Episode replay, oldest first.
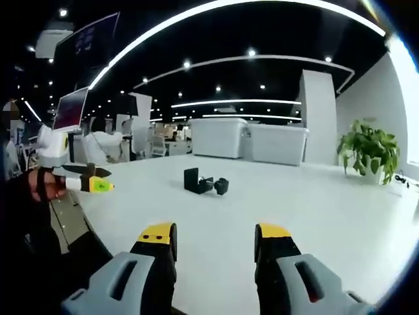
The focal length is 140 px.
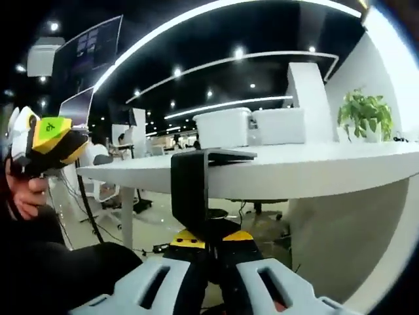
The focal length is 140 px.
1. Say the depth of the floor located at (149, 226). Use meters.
Around 1.26 metres.
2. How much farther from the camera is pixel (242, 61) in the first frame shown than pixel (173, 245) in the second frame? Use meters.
2.74 metres.
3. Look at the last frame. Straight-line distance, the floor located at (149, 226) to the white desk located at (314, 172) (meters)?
Around 1.61 metres.
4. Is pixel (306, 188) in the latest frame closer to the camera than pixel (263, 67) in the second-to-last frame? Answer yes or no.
Yes.
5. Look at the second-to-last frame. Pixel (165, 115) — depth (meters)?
Around 5.02 metres.
